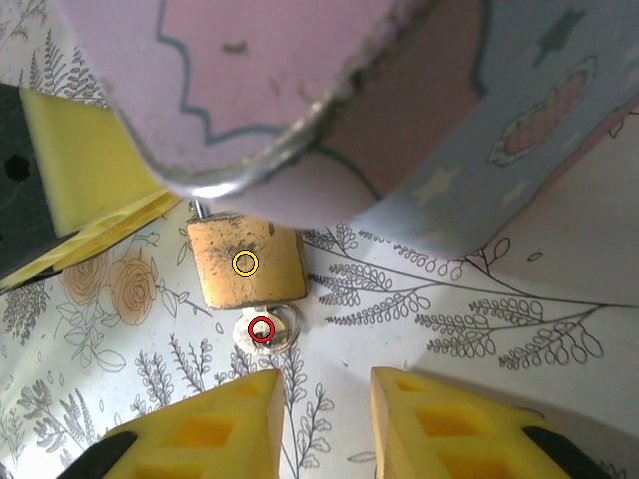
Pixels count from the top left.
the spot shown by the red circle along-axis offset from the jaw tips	2.7 centimetres
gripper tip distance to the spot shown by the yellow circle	3.8 centimetres
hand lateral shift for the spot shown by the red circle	2.0 centimetres left
